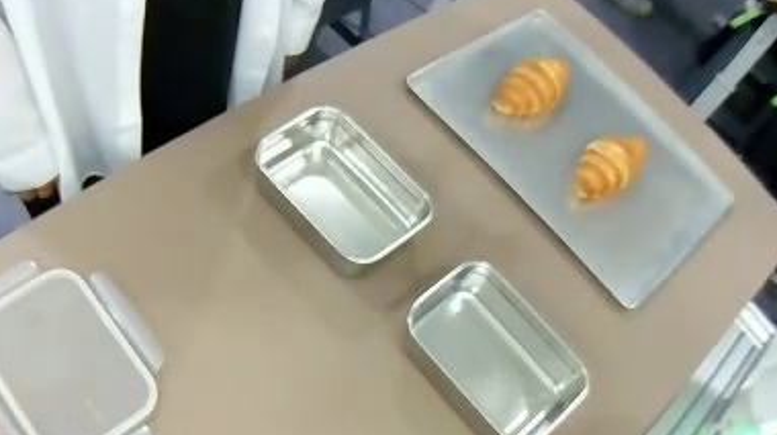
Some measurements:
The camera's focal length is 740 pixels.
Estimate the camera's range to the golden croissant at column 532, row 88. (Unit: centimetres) 91 centimetres.
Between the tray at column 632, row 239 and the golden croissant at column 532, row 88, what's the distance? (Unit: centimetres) 24 centimetres.
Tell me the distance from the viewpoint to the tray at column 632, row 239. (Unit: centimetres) 89 centimetres.
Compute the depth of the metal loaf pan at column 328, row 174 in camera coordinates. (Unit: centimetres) 84 centimetres.
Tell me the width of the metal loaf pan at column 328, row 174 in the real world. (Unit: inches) 7 inches.
